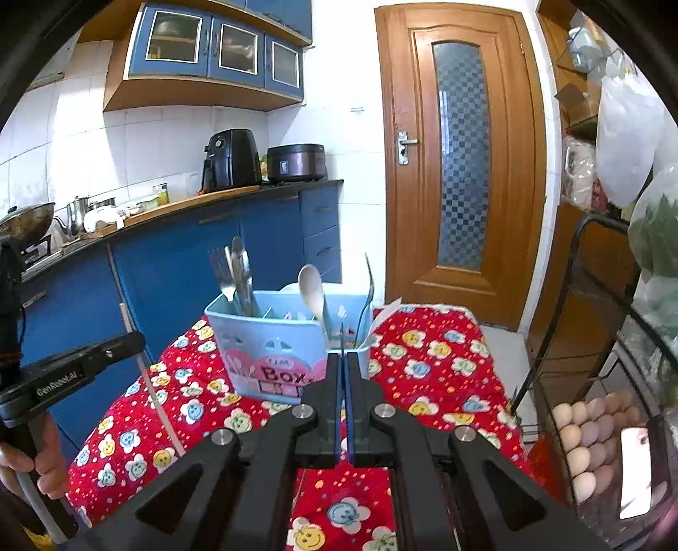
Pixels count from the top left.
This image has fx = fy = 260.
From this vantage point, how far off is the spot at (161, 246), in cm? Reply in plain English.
From the viewpoint of this photo, the spot at (161, 246) is 58.2 cm away.
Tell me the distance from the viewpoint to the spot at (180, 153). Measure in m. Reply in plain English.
Seen from the camera, the spot at (180, 153) lies at a depth of 0.959 m.
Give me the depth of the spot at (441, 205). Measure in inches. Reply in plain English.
From the viewpoint of this photo, the spot at (441, 205) is 48.3 in away.
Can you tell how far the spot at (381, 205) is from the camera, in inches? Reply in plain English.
The spot at (381, 205) has a depth from the camera of 54.6 in.
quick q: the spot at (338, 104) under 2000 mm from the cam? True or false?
True.
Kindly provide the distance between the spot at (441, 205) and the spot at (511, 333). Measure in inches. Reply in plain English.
Straight-line distance, the spot at (441, 205) to the spot at (511, 333): 33.7 in.
